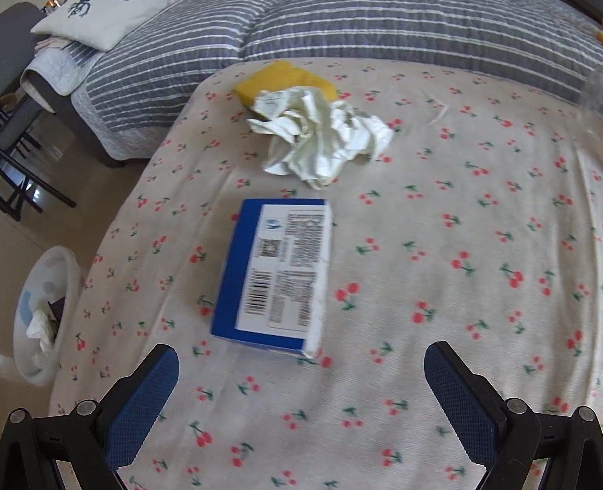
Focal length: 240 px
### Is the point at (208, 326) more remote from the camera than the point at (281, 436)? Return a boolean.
True

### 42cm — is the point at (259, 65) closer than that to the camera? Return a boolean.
True

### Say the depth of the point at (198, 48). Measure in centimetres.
34.1cm, roughly.

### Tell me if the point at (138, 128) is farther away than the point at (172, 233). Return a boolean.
True

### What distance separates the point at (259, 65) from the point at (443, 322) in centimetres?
roughly 33.7cm

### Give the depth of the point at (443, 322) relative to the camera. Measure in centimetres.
Roughly 14.3cm.

